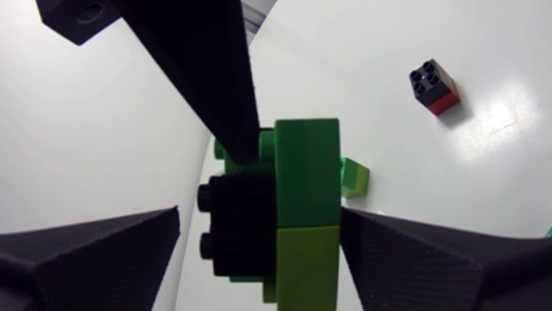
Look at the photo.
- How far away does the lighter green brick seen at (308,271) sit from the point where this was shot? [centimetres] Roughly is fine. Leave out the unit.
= 9
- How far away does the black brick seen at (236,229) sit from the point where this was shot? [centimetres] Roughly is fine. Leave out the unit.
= 9
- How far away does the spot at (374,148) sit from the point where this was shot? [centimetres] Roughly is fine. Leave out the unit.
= 35
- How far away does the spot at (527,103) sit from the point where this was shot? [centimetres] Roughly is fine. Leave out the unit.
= 20
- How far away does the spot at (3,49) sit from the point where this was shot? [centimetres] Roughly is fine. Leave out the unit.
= 61
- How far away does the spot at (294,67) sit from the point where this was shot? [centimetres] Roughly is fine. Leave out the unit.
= 60
